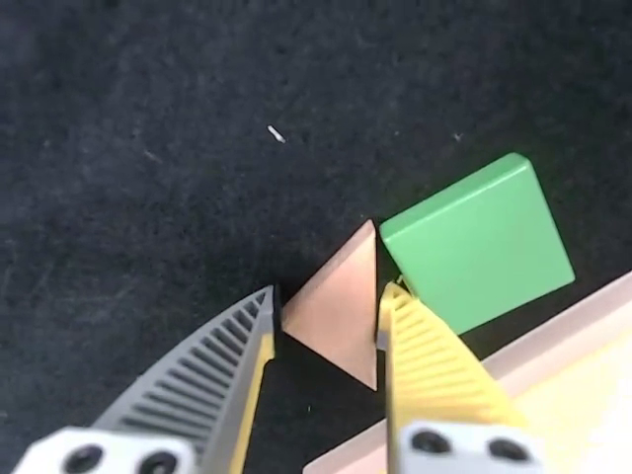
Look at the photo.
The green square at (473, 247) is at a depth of 10.6 cm.
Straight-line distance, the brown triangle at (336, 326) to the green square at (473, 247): 3.9 cm.
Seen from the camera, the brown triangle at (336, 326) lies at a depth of 11.6 cm.
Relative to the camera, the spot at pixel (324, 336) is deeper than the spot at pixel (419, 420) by 3.5 cm.
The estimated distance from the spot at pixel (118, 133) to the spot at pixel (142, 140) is 0.5 cm.
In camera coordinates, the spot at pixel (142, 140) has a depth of 10.1 cm.
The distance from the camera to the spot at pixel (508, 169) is 10.0 cm.
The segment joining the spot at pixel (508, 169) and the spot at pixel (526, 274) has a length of 2.7 cm.
